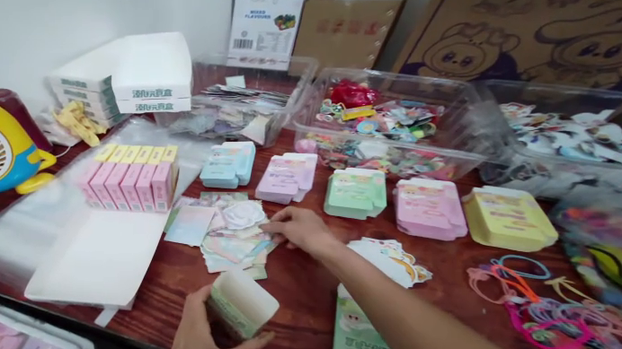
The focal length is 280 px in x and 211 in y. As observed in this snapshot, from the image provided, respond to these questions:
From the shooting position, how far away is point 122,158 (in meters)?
0.408

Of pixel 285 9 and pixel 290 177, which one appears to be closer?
pixel 290 177

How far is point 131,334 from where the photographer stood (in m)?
0.273

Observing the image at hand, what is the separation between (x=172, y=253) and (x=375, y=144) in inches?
20.56

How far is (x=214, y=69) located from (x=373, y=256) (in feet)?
2.735

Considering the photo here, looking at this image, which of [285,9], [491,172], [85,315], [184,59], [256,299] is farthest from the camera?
[285,9]

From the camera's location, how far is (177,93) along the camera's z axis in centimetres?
45.0

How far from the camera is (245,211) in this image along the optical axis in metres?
0.458

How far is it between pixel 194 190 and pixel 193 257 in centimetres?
18.6

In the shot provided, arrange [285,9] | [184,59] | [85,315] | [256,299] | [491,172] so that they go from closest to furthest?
[256,299] < [85,315] < [184,59] < [491,172] < [285,9]

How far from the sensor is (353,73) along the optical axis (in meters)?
0.852

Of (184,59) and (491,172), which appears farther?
(491,172)

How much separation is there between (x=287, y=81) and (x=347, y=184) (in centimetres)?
59.7

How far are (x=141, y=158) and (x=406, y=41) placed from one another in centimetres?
86.4

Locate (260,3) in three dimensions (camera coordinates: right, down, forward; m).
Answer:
(-0.158, -0.713, 0.922)

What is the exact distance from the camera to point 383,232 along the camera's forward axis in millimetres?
533

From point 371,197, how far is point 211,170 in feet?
0.924

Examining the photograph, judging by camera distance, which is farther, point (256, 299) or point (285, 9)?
point (285, 9)

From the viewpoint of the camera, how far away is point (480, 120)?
2.332 feet

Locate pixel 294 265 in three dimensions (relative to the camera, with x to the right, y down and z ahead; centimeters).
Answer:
(-2.2, 17.8, 42.0)

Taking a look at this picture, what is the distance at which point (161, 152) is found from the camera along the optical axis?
1.463ft

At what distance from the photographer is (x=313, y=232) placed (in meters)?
0.382

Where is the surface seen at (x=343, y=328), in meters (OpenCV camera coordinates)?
(0.038, 0.246, 0.354)
